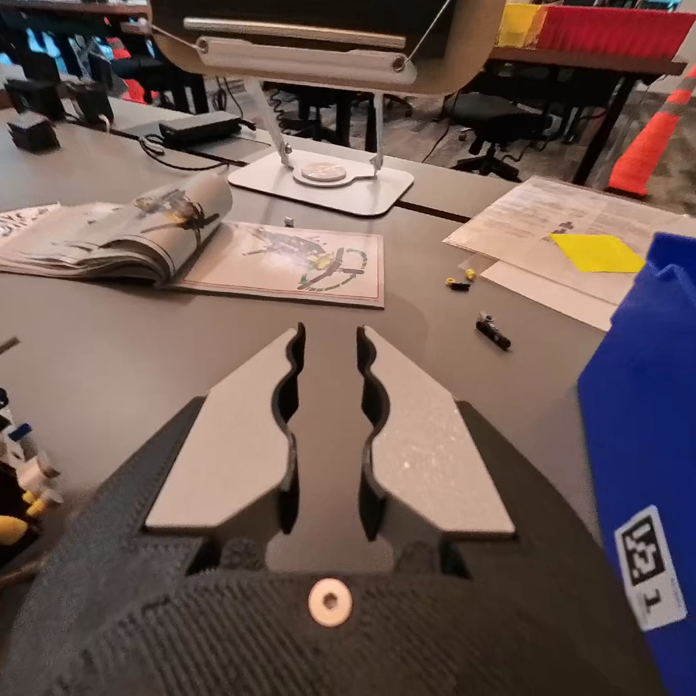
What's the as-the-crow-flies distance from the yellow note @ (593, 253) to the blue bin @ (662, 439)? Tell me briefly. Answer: The straight-line distance between the yellow note @ (593, 253) and the blue bin @ (662, 439) is 306 mm.
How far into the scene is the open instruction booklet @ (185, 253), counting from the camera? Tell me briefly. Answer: The distance between the lens and the open instruction booklet @ (185, 253) is 301 mm.
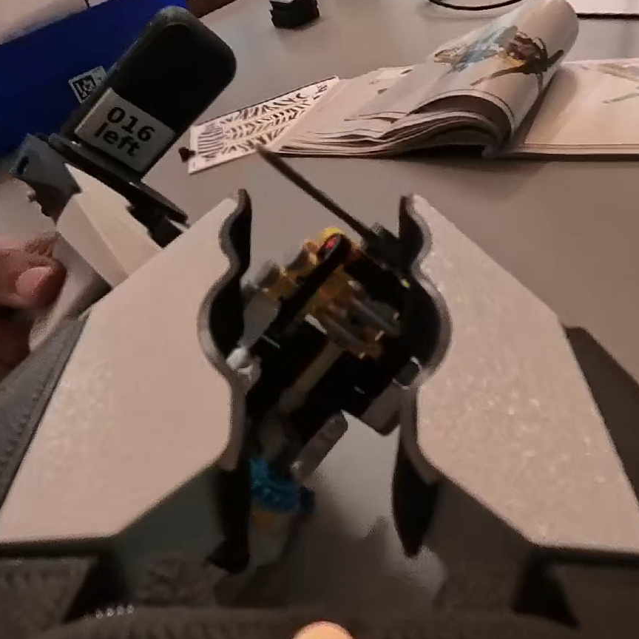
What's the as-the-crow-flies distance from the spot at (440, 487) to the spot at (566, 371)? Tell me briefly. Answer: The straight-line distance between the spot at (440, 487) and the spot at (566, 371) is 27 mm.
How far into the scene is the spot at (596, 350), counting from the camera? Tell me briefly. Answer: The distance between the lens and the spot at (596, 350) is 88 mm.
